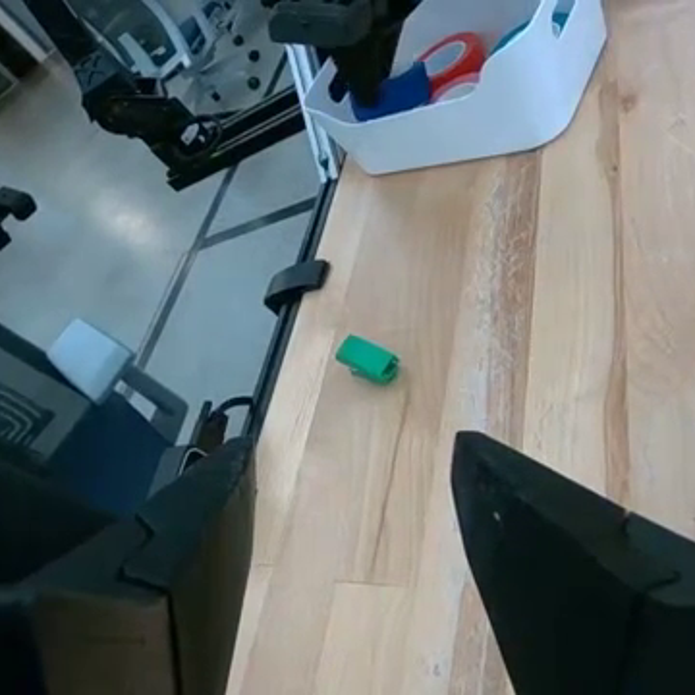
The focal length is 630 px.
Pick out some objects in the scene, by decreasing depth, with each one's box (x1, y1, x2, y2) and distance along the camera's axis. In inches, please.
blue object: [180, 2, 224, 56]; 135.6 in
blue object: [46, 394, 174, 515]; 49.9 in
white plastic bin: [305, 0, 606, 176]; 15.0 in
green plastic block: [336, 336, 400, 384]; 15.0 in

